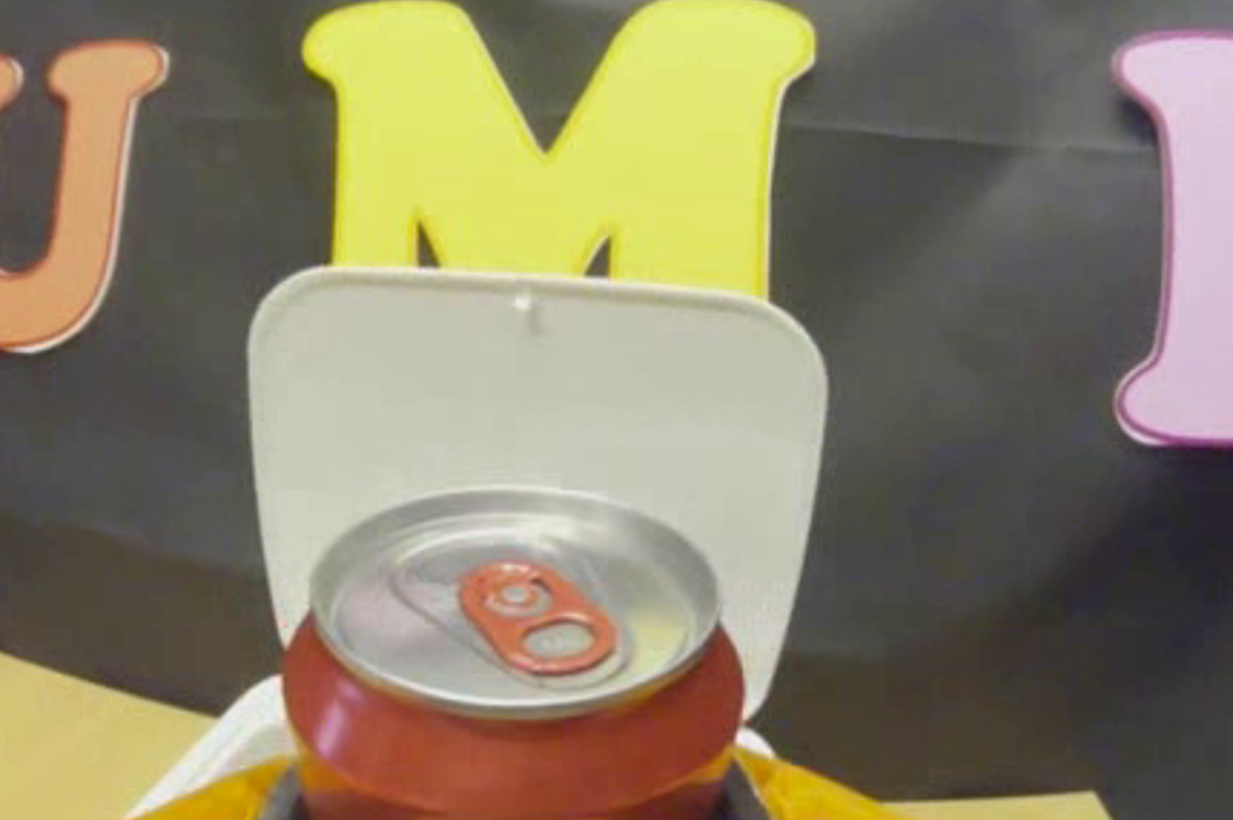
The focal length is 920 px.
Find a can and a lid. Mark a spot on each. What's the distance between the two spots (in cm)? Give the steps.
Can: at (508, 655), depth ≈ 10.5 cm
Lid: at (623, 391), depth ≈ 28.3 cm
Gap in the image plane ≈ 4.2 cm
Depth gap = 28.3 - 10.5 = 17.8 cm
Distance = √(gap in the image plane² + depth gap²) = √(4.2² + 17.8²) = 18.3 cm
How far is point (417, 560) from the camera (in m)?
0.121
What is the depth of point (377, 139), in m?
0.613
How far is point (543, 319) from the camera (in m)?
0.282
